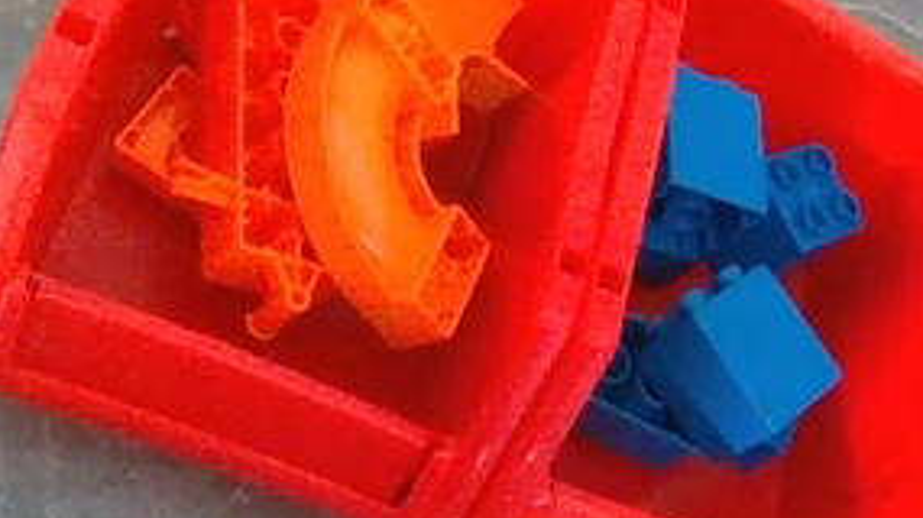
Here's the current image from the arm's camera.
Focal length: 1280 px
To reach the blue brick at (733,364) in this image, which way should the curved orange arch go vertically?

down

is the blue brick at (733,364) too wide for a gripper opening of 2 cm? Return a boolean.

True

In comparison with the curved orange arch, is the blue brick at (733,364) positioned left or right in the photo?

right

